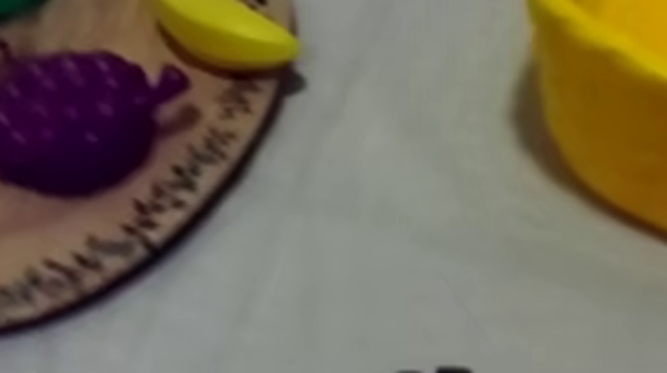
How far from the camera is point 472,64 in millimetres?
380

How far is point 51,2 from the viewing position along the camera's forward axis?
1.407 feet

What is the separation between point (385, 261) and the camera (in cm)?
32.2

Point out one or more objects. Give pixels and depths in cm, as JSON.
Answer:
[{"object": "banana", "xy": [219, 2], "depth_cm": 35.7}, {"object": "basket", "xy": [660, 147], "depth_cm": 26.4}]

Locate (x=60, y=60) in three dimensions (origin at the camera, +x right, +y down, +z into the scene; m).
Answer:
(-0.129, -0.059, 0.332)

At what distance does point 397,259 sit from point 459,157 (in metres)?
0.061

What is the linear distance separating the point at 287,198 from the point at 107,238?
84 mm

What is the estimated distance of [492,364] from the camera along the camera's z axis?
0.962 feet

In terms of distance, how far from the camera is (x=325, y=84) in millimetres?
379

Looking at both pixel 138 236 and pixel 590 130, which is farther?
pixel 138 236

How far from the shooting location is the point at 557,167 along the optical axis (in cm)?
34.2

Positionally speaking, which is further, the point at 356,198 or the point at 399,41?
the point at 399,41

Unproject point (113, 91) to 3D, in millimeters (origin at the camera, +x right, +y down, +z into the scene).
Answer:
(-99, -42, 324)

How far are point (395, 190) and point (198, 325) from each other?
107 mm

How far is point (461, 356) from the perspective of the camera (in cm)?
29.6

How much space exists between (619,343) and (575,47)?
127 millimetres

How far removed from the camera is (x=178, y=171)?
1.119 ft

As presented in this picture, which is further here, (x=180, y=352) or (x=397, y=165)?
(x=397, y=165)
